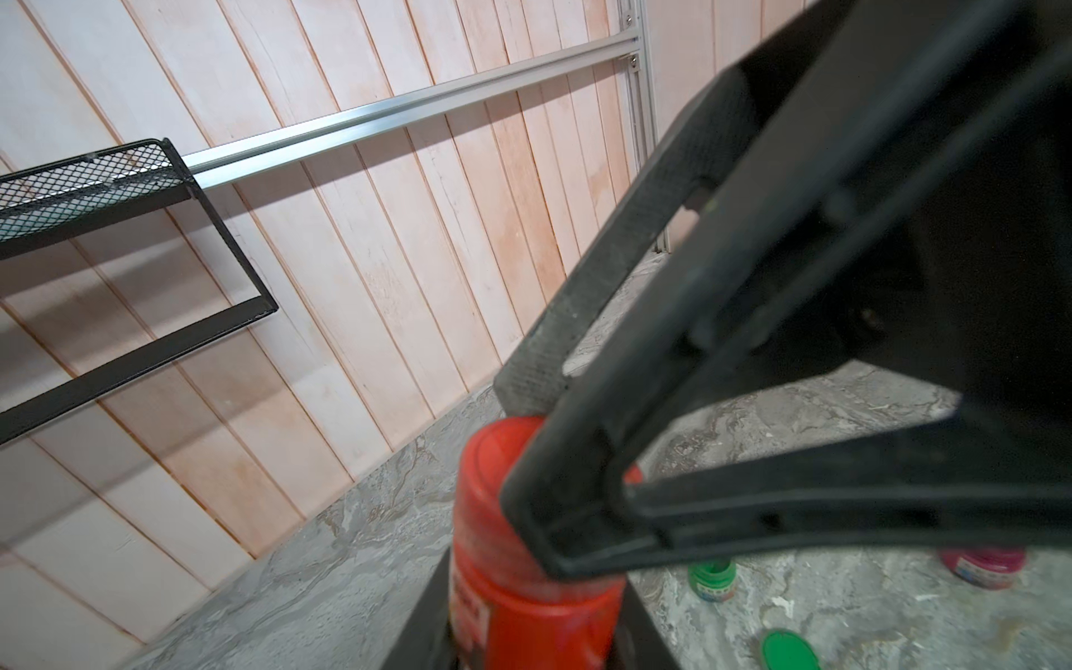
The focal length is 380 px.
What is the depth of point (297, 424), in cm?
46.1
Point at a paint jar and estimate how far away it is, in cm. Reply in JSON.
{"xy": [712, 578], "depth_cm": 27.3}
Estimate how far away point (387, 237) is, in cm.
49.0
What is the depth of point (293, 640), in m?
0.352
